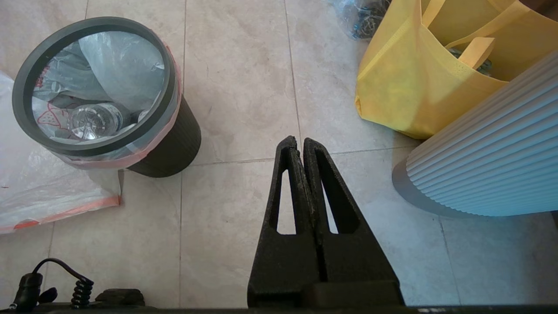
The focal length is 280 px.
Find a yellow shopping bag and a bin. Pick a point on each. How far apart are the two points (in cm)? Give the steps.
Yellow shopping bag: pixel (419, 86), depth ≈ 54.8 cm
Bin: pixel (154, 146), depth ≈ 48.5 cm
Difference across the image ≈ 50.7 cm
Depth difference = 54.8 − 48.5 = 6.3 cm
Distance = √(difference across the image² + depth difference²) = √(50.7² + 6.3²) = 51.1 cm
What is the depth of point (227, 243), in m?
0.651
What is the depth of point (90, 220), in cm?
66.4
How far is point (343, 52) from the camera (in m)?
0.798
